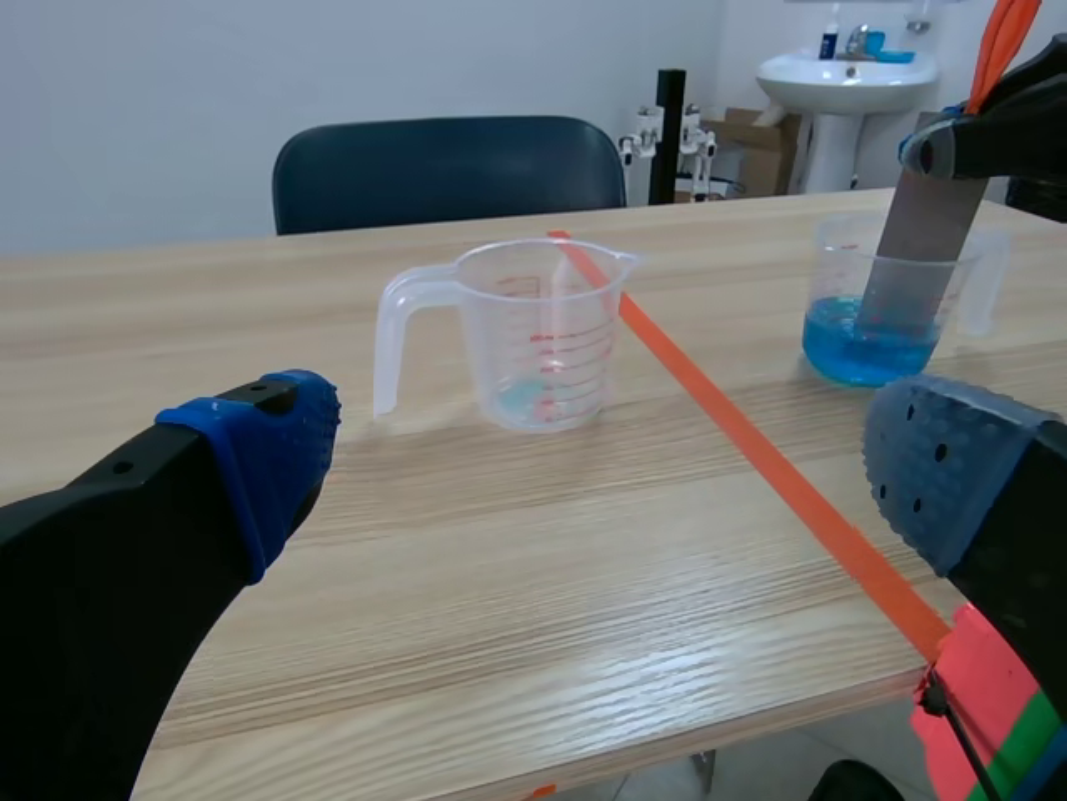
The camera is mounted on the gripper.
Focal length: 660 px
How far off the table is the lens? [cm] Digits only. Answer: 20.9
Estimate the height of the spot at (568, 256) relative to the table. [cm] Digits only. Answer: 7.9
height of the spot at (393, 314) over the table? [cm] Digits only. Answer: 6.4
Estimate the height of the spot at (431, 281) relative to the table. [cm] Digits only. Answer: 8.0
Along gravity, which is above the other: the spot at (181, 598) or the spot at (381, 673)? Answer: spot at (181, 598)
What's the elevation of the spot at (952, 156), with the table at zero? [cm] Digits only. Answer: 13.9
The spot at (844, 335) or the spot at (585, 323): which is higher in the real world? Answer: spot at (585, 323)
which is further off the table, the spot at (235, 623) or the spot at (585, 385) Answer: spot at (585, 385)
